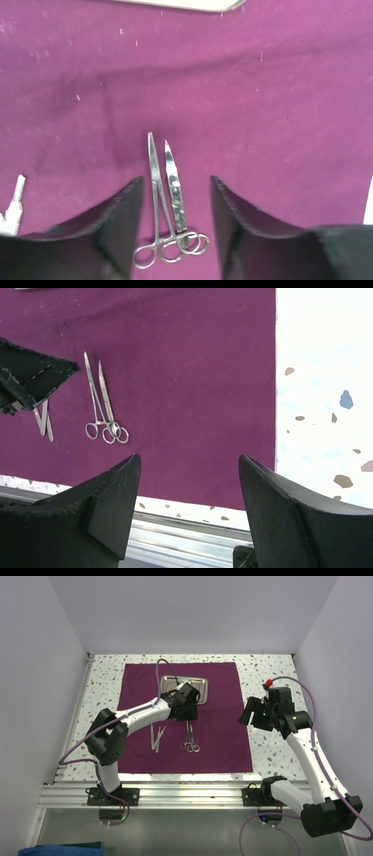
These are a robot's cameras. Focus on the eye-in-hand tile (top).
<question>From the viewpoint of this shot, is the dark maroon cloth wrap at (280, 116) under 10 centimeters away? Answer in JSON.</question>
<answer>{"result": false}</answer>
